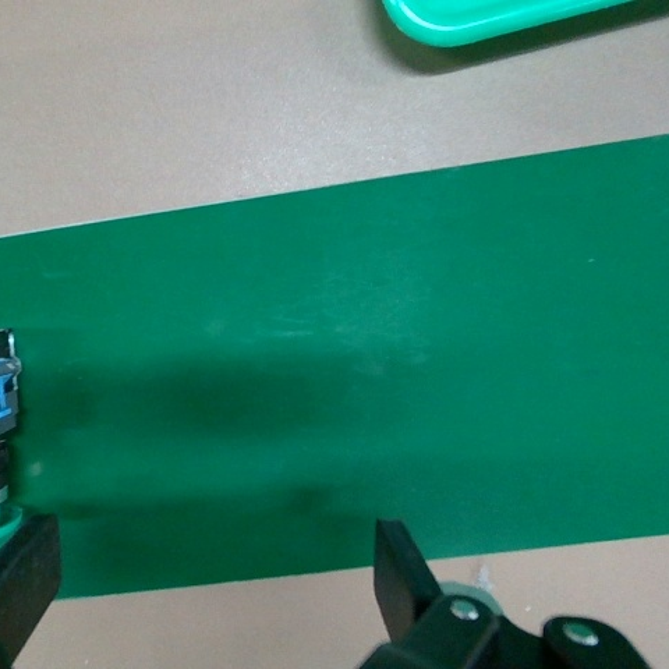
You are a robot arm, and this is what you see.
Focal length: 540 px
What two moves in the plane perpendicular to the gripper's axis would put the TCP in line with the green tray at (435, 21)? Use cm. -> It's 8.9 cm right and 18.8 cm up in the gripper's frame.
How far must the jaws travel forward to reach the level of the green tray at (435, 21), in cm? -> About 9.0 cm.
